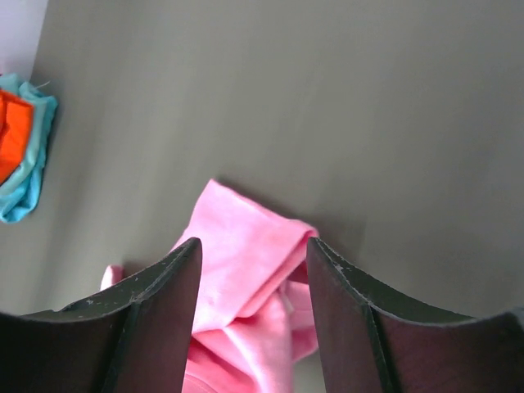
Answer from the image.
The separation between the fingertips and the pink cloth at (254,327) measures 0.052m.
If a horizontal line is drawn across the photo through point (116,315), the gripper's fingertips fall above it.
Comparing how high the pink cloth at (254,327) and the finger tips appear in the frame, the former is lower.
